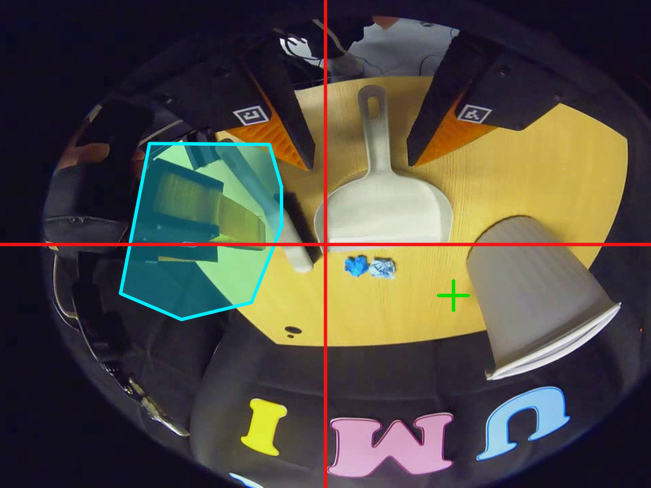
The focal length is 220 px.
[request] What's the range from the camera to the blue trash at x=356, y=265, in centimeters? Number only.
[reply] 28.5
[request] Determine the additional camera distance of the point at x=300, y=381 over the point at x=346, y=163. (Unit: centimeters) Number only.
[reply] 28.9
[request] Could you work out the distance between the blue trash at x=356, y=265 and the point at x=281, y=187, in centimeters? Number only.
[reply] 14.9
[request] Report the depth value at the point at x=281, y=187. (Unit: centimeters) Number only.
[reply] 24.6
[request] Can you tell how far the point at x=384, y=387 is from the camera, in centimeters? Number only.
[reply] 42.8
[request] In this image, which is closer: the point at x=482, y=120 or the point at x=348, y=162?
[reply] point at x=482, y=120
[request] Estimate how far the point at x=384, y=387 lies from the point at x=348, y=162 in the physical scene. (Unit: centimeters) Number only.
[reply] 57.9
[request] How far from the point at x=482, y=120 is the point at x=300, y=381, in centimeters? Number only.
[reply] 69.6
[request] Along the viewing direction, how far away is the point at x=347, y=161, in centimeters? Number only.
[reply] 21.4
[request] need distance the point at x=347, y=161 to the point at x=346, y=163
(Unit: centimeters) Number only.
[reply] 0.3
